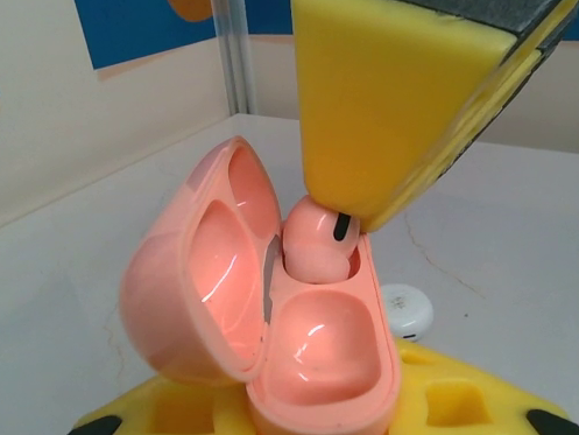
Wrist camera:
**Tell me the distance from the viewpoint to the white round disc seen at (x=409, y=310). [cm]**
31.2

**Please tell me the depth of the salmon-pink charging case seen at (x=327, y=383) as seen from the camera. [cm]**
6.9

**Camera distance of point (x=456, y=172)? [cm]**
53.2

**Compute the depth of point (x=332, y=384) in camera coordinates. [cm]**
6.9

